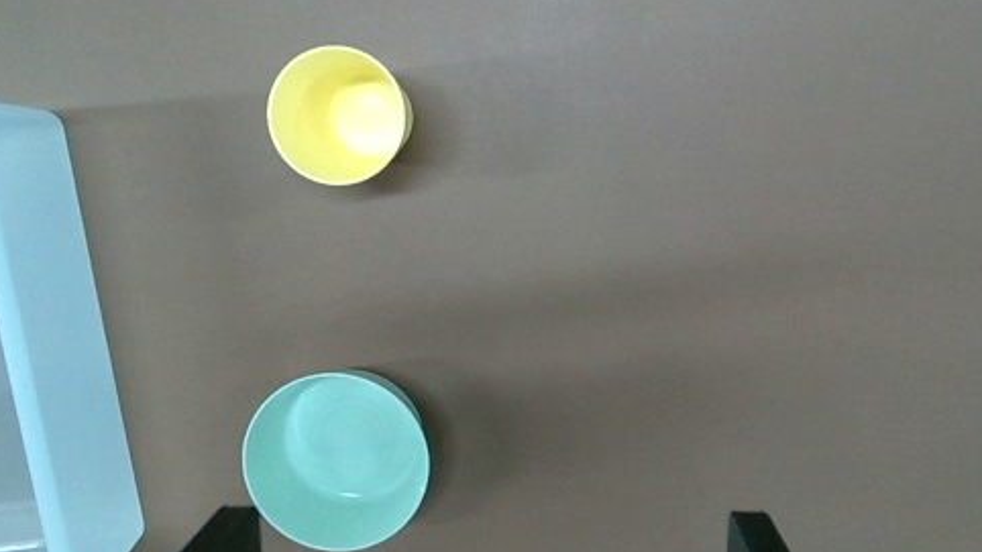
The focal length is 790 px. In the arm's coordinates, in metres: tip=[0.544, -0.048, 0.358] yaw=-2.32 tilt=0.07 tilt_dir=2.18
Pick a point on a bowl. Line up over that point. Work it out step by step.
Bowl: pixel (337, 461)
Where the gripper would land: (541, 232)
Offset right in the picture ≈ -0.144 m
Offset up in the picture ≈ -0.157 m
Picture right, in the arm's axes = (cos(yaw), sin(yaw)) = (cos(-2.32), sin(-2.32)) = (-0.681, -0.732)
Picture up, in the arm's axes = (-sin(yaw), cos(yaw)) = (0.732, -0.681)
Move = offset right × picture right + offset up × picture up = -0.144 × (-0.681, -0.732) + (-0.157) × (0.732, -0.681) = (-0.017, 0.212) m
Target = tip + move = (0.544, -0.048) + (-0.017, 0.212) = (0.527, 0.164) m
Distance to move = √((-0.017)² + 0.212²) = 0.213 m
Lined up already (within 0.02 m)? 0.213 ≥ 0.02, so no
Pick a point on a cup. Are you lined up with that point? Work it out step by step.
Cup: pixel (341, 117)
Where the gripper would land: (541, 232)
Offset right in the picture ≈ -0.127 m
Offset up in the picture ≈ 0.079 m
Picture right, in the arm's axes = (cos(yaw), sin(yaw)) = (cos(-2.32), sin(-2.32)) = (-0.681, -0.732)
Picture up, in the arm's axes = (-sin(yaw), cos(yaw)) = (0.732, -0.681)
Move = offset right × picture right + offset up × picture up = -0.127 × (-0.681, -0.732) + 0.079 × (0.732, -0.681) = (0.144, 0.039) m
Target = tip + move = (0.544, -0.048) + (0.144, 0.039) = (0.688, -0.009) m
Distance to move = √(0.144² + 0.039²) = 0.149 m
Lined up (within 0.02 m)? 0.149 ≥ 0.02, so no
